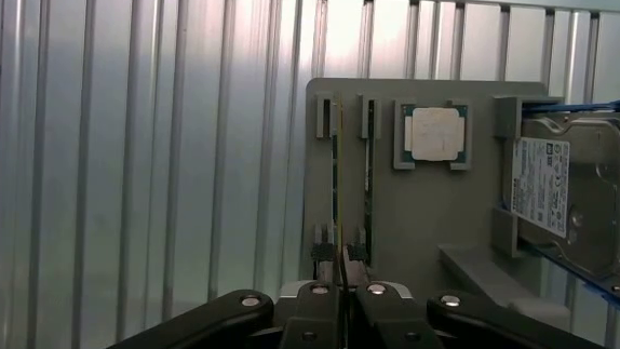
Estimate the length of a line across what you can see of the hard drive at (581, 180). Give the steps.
True size ≈ 10.0 cm
Edges: (581, 111), (581, 277)
Size in the image = 277 - 111 = 166 px
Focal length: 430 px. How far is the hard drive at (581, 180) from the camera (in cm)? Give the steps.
Distance from the camera = focal length * true size / size in the image = 430 * 10.0 / 166 = 25.9 cm
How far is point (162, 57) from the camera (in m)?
0.364
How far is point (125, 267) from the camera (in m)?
0.368
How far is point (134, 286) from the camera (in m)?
0.368
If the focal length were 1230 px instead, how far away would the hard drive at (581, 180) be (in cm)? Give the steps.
Distance from the camera = focal length * true size / size in the image = 1230 * 10.0 / 166 = 74.1 cm
